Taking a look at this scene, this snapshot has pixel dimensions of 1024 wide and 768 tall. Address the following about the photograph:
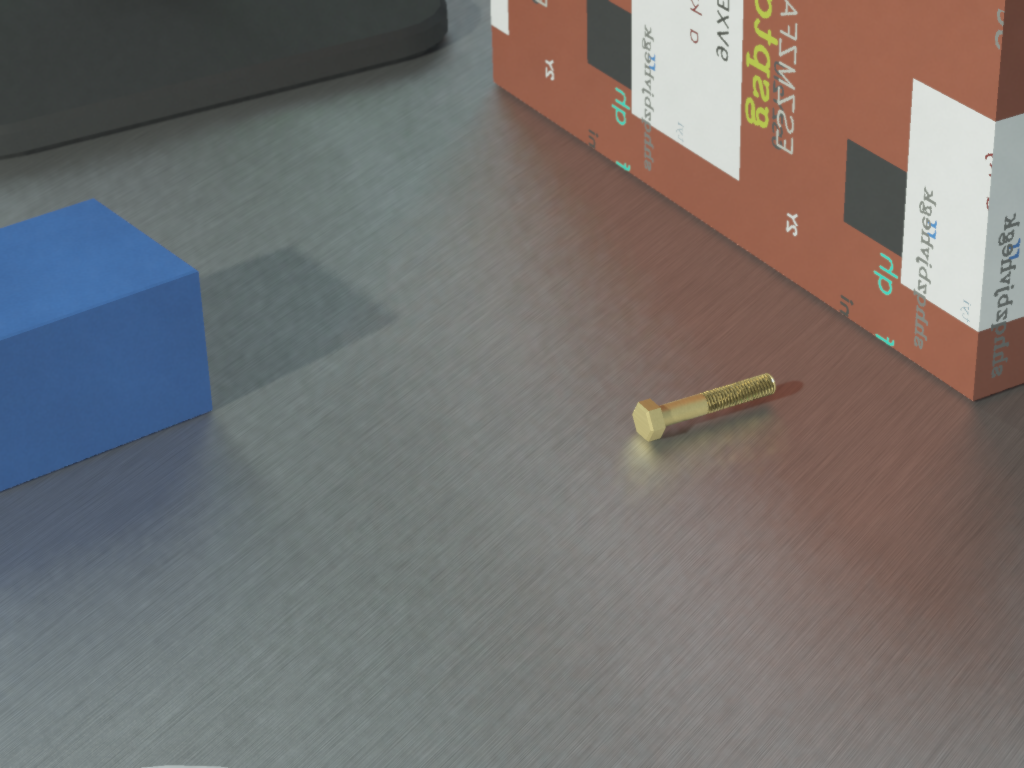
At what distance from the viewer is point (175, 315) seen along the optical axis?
536 millimetres

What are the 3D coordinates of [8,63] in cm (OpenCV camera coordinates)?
(-14.4, -9.2, 70.4)

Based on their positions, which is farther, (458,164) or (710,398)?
(458,164)

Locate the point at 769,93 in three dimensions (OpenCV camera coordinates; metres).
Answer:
(0.061, -0.069, 0.584)

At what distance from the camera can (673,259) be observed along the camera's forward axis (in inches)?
24.06

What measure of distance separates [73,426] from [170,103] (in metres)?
0.179

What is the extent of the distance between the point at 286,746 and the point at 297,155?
254mm

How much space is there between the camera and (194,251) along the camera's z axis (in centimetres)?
62.1

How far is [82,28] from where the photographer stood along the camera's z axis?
2.378 feet

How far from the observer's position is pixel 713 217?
622 millimetres

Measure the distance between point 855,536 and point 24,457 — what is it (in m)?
0.177

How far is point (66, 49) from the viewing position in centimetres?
71.1

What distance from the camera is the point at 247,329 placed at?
586mm

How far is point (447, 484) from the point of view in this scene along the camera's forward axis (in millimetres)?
525

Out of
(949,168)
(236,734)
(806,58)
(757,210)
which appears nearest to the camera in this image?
(236,734)

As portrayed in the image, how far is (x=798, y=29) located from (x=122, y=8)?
252 millimetres

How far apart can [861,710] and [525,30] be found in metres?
0.282

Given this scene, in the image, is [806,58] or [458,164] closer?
[806,58]

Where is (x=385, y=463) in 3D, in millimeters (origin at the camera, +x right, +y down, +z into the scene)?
(-27, 17, 533)

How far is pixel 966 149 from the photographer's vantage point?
52.4 centimetres

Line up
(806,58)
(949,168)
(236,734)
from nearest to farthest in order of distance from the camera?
(236,734)
(949,168)
(806,58)

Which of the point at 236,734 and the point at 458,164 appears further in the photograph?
the point at 458,164

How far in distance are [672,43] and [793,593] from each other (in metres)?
0.181
